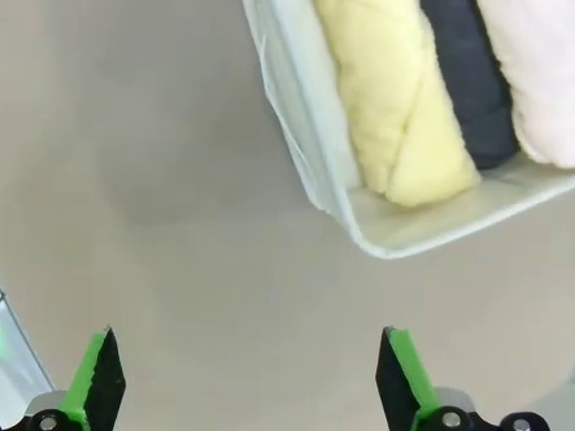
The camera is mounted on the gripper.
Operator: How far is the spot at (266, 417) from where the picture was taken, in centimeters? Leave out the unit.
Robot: 46.8
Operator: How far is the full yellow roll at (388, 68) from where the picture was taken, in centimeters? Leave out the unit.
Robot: 31.1
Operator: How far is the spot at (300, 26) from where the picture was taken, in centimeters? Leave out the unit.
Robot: 36.4
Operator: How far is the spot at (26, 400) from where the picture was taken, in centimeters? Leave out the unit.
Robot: 55.3
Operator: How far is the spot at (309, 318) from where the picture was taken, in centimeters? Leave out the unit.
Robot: 44.3
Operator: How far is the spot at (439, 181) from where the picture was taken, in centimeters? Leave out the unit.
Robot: 33.7
